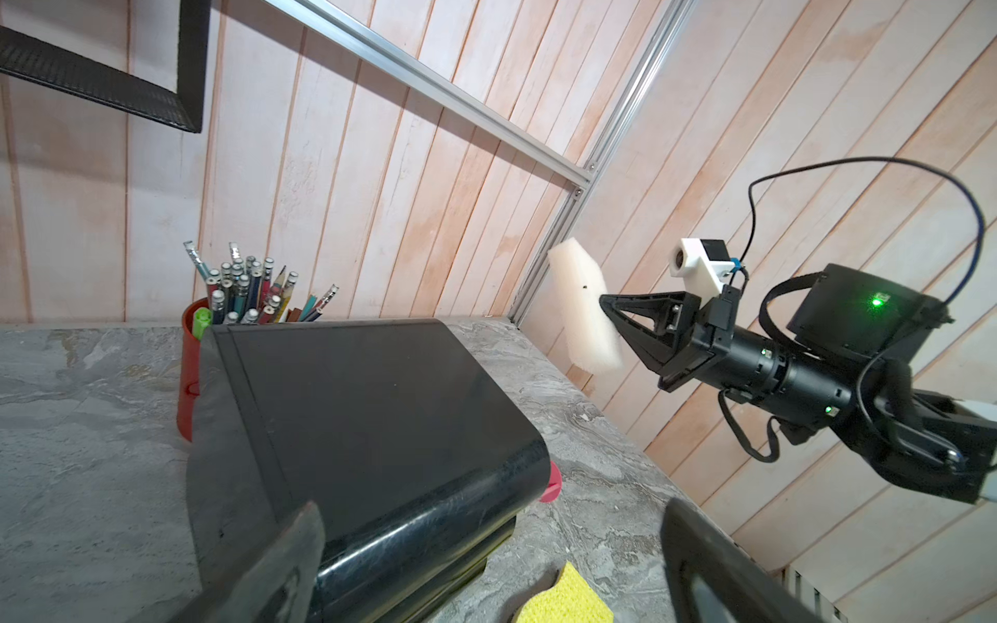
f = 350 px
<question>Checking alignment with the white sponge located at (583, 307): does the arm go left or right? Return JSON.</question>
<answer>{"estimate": "right"}</answer>
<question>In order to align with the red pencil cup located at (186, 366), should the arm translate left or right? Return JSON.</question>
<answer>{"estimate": "left"}</answer>
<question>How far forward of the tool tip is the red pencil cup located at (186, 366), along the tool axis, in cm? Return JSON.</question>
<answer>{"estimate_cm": 19.2}</answer>
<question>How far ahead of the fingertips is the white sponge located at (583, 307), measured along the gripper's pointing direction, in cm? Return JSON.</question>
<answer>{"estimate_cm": 21.2}</answer>
